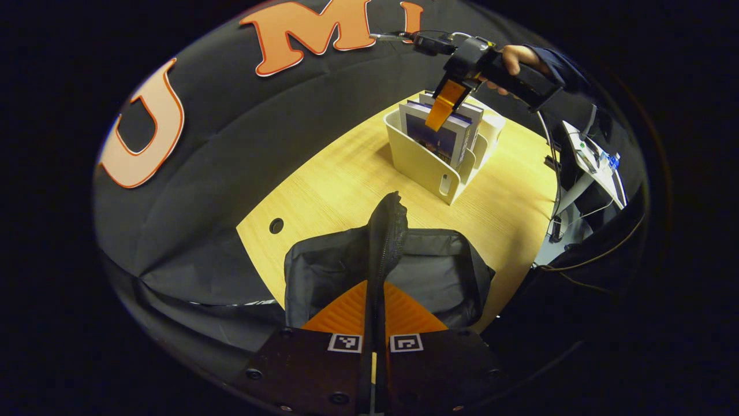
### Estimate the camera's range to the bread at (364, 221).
Not in frame.

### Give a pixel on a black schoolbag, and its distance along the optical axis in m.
(438, 272), 0.357 metres

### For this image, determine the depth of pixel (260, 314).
Approx. 0.621 metres.

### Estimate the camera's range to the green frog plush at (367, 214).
Not found.

